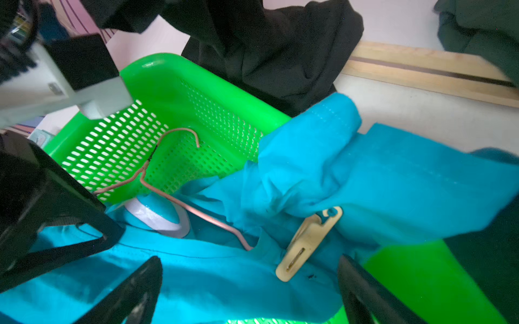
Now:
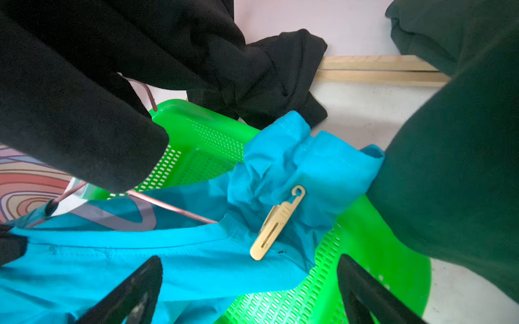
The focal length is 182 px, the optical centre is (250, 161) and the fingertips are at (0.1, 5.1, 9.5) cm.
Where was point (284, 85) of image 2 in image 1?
[307, 66]
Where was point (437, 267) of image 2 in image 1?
out of view
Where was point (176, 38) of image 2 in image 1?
out of view
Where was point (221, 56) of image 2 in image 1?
[239, 8]
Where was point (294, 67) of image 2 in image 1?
[324, 44]
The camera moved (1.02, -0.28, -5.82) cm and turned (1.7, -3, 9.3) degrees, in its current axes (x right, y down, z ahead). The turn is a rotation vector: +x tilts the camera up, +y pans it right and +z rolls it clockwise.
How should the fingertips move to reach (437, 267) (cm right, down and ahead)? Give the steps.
Same point in image 1: out of view, so can't triangulate
Depth ≈ 19.6 cm
Right of the camera ≈ 20.3 cm
Down from the camera ≈ 10.6 cm
Offset = (right, down, depth) − fingertips = (20.3, 10.6, 19.6) − (0.1, 5.1, 9.5) = (20.2, 5.5, 10.1) cm
Would closing now pinch that exact spot? no
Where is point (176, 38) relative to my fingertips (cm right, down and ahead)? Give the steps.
Same point in image 1: out of view, so can't triangulate
Depth ≈ 18.5 cm
Right of the camera ≈ -7.6 cm
Down from the camera ≈ -11.8 cm
Offset = (right, down, depth) − fingertips = (-7.6, -11.8, 18.5) − (0.1, 5.1, 9.5) = (-7.7, -16.9, 9.0) cm
Would closing now pinch that exact spot? no
